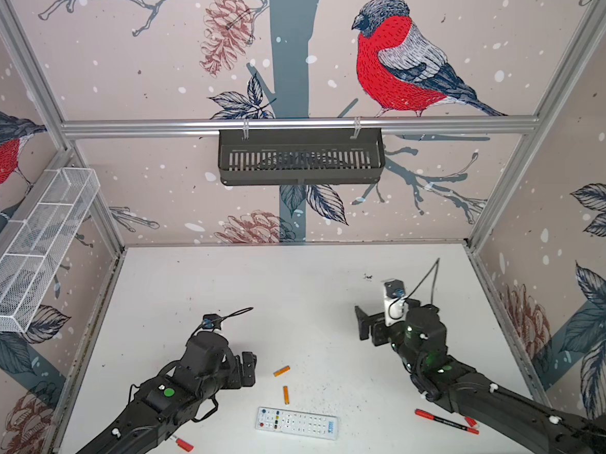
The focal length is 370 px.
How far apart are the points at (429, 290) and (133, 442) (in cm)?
90.8
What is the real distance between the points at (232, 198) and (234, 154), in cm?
19.6
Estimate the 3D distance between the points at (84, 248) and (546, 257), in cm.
126.8
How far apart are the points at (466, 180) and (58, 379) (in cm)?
126.6
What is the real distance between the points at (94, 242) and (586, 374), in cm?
134.3
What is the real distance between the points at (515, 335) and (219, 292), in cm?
86.0
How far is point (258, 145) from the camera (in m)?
0.98
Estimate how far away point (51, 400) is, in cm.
93.5
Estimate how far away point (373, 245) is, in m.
1.27
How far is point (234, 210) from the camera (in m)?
1.20
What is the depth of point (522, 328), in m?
1.04
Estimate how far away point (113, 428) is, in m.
0.51
